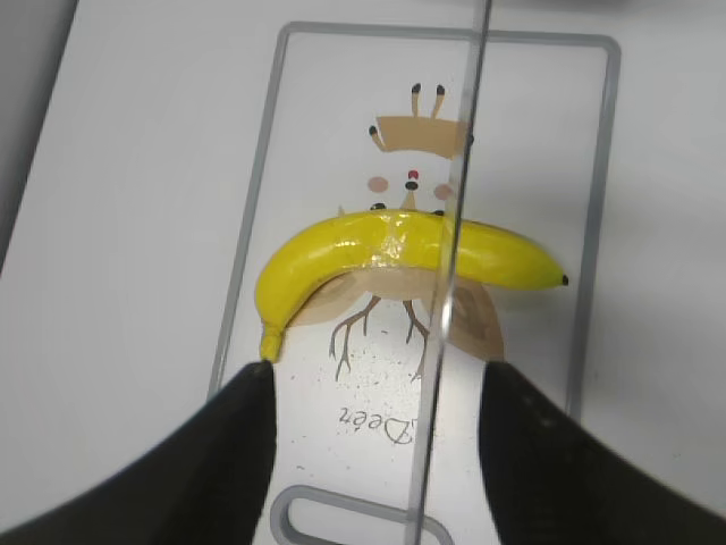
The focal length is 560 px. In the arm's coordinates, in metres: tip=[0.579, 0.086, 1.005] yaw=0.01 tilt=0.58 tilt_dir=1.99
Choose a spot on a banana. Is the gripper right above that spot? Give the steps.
Banana: pixel (346, 243)
Where the gripper would land: (464, 374)
Error right in the image ≈ -0.062 m
Error up in the image ≈ 0.074 m
Image right, in the arm's axes = (cos(yaw), sin(yaw)) = (cos(0.01), sin(0.01)) = (1.000, 0.010)
Image up, in the arm's axes = (-sin(yaw), cos(yaw)) = (-0.010, 1.000)
Move = error right * image right + error up * image up = -0.062 * (1.000, 0.010) + 0.074 * (-0.010, 1.000) = (-0.063, 0.073) m
Target = tip + move = (0.579, 0.086) + (-0.063, 0.073) = (0.516, 0.159) m
Distance to move = sqrt((-0.063)^2 + 0.073^2) = 0.096 m
Lined up (within 0.02 m)? 0.096 >= 0.02, so no
